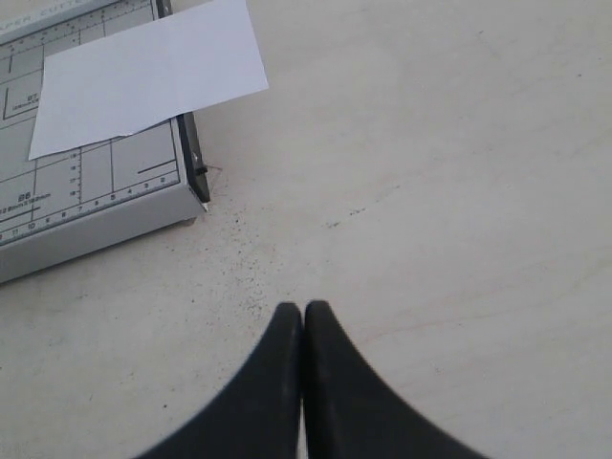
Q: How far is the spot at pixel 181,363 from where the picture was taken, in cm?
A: 25 cm
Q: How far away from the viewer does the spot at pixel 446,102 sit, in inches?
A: 12 in
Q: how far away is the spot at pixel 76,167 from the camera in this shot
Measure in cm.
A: 29 cm
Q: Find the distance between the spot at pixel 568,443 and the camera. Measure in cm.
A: 20 cm
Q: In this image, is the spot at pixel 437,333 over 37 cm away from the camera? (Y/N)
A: N
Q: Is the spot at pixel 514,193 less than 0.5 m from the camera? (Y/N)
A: Y
